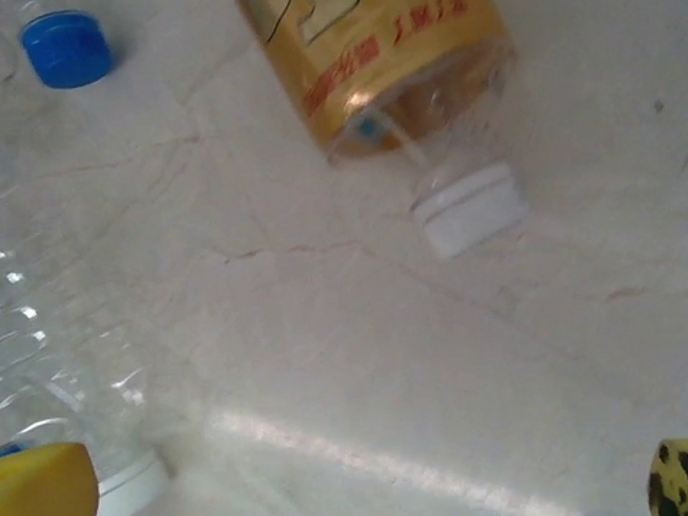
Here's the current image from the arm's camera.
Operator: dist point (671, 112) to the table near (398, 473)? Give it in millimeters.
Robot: About 156 mm
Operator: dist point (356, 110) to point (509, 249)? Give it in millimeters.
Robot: About 79 mm
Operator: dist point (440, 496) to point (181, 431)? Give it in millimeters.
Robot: About 115 mm
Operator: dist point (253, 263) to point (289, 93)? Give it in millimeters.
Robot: About 85 mm
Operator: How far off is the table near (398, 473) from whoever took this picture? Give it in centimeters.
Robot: About 21.3 cm
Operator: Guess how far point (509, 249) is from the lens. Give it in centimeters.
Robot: About 19.3 cm
